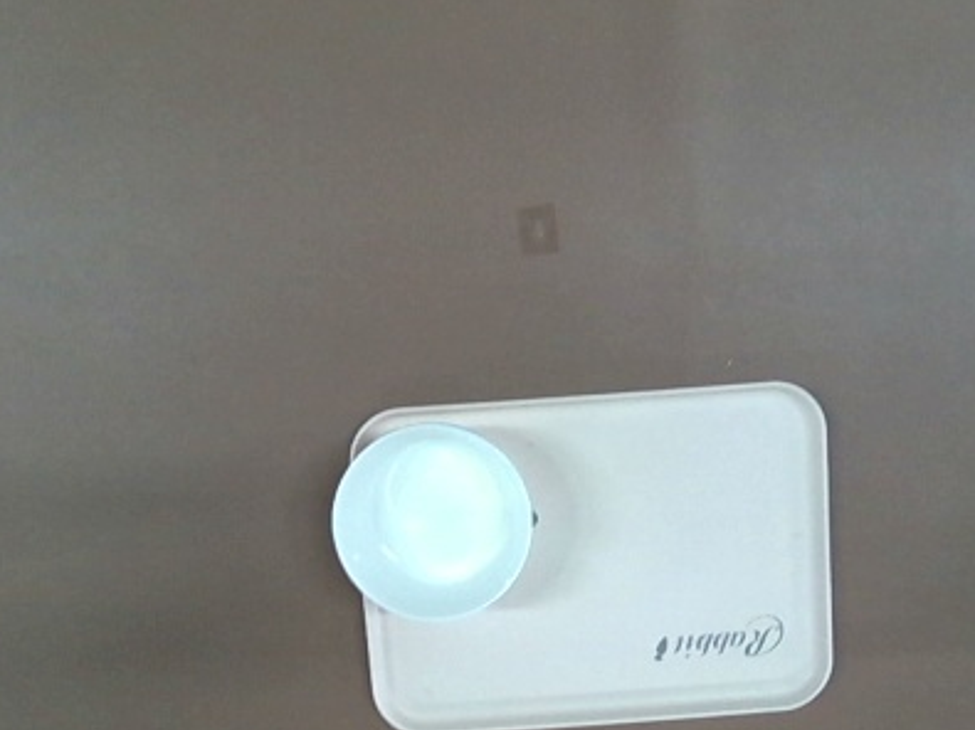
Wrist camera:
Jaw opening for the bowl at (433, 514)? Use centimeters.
12.0 centimeters, roughly.

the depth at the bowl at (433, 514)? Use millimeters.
610 millimeters from the camera.

